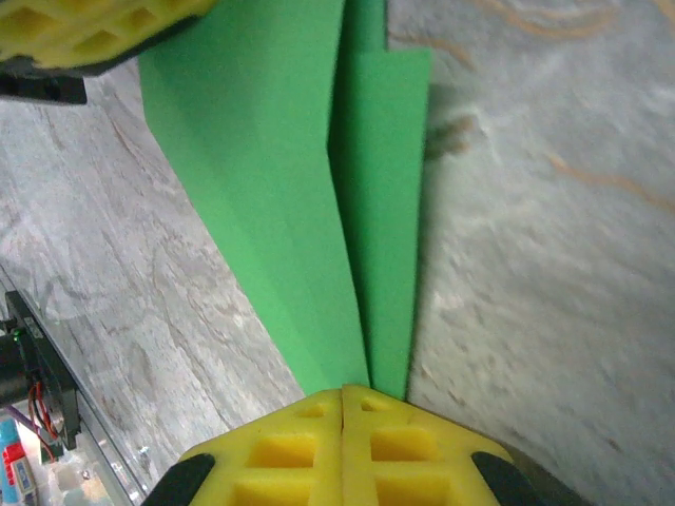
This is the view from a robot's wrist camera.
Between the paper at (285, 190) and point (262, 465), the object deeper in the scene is the paper at (285, 190).
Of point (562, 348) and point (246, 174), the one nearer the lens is point (562, 348).
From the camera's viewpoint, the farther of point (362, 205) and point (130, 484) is point (130, 484).
